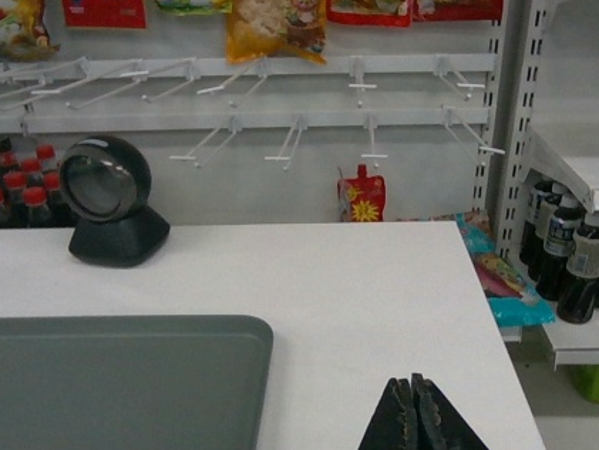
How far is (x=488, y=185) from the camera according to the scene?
116.4 centimetres

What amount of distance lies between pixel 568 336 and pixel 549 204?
0.247 m

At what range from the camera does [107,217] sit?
63.8 cm

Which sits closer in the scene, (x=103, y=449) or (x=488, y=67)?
(x=103, y=449)

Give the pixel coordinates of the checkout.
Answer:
(357, 286)

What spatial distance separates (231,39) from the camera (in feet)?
3.363

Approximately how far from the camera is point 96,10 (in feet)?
3.311

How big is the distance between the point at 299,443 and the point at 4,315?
341 millimetres

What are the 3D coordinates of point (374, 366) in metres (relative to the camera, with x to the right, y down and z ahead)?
(0.065, 0.122, 0.478)

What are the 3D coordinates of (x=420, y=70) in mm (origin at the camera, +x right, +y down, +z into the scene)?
(222, -281, 1044)

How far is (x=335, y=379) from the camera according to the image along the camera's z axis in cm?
46.6

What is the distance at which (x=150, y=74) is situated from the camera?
1.072 m

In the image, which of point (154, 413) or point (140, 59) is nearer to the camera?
point (154, 413)

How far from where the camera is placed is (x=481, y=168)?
113.4cm

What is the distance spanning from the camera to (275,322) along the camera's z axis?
0.541 m

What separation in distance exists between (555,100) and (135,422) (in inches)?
37.61

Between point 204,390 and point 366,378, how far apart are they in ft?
0.434
